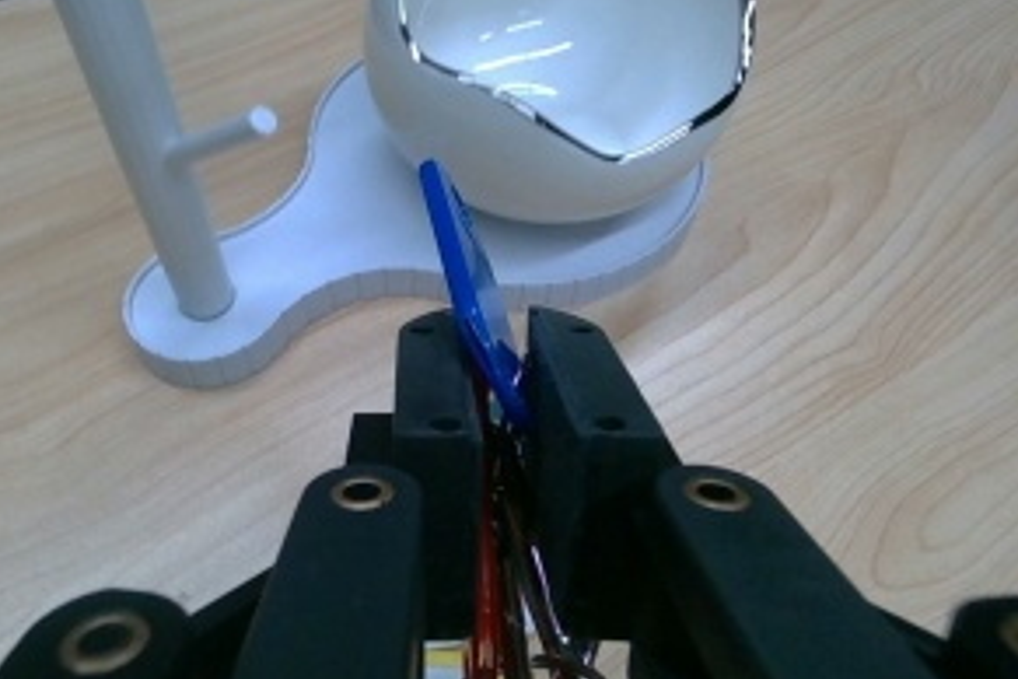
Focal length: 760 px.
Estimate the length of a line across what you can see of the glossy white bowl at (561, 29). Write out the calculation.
Real span: about 13.0 cm
Edges: (365, 66), (746, 66)
Apparent span = 746 - 365 = 381 px
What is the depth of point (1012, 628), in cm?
5.6
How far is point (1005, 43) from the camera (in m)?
0.394
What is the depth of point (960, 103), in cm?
36.4
